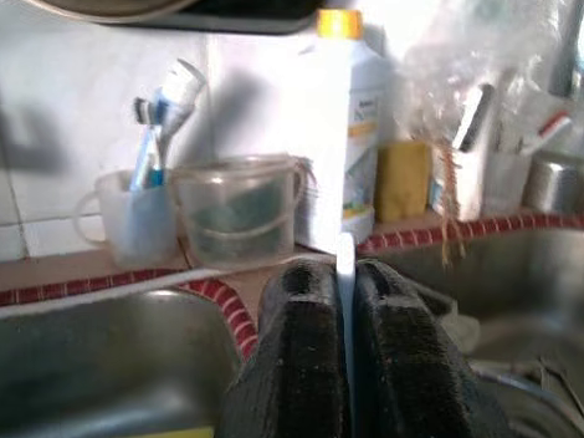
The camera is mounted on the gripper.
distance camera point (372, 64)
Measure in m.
Around 0.467 metres.

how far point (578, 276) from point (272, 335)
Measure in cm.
About 66.7 centimetres apart.

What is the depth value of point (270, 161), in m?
Estimated at 0.515 metres.

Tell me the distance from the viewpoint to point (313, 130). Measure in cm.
Around 47.6 centimetres.

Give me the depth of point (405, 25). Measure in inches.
Around 21.9 inches.

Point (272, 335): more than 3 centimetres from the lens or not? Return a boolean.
True

